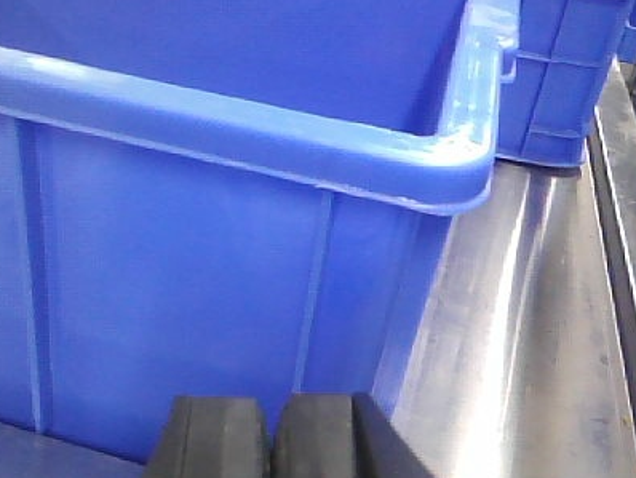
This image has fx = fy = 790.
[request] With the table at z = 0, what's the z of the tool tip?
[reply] 15.7 centimetres
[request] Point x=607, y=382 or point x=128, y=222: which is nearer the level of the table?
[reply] point x=607, y=382
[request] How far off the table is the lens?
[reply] 24.5 centimetres
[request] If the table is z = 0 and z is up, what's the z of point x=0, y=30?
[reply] 3.3 centimetres
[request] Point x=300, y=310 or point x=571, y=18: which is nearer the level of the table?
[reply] point x=300, y=310
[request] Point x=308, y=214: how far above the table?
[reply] 13.1 centimetres
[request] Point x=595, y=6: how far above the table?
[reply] 13.0 centimetres
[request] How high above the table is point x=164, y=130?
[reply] 15.1 centimetres
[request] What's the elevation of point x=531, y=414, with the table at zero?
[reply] 0.0 centimetres
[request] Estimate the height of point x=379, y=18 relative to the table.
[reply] 10.8 centimetres
